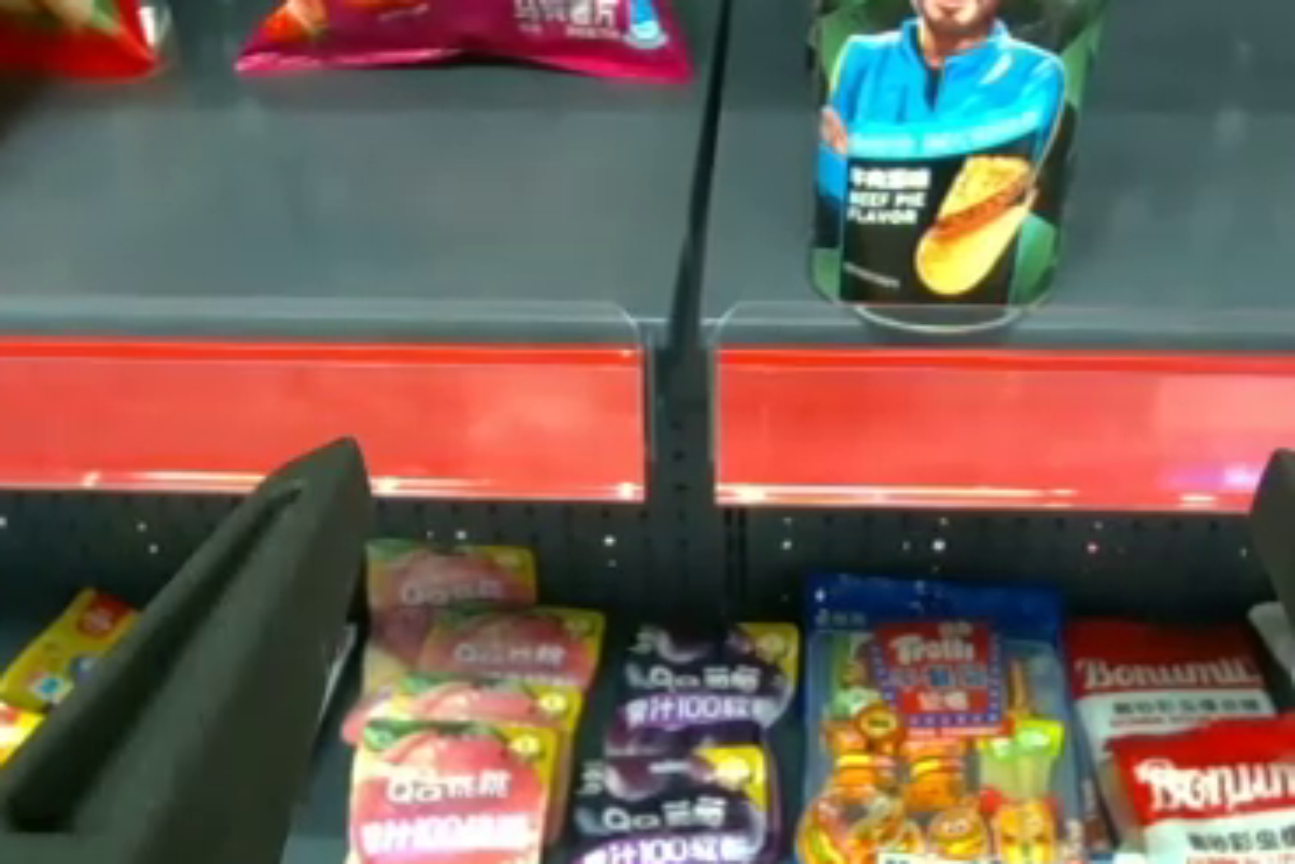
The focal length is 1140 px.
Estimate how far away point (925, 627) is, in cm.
68.7
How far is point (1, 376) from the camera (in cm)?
29.6
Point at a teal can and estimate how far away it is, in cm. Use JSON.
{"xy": [964, 99], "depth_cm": 24.6}
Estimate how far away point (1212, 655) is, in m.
0.71
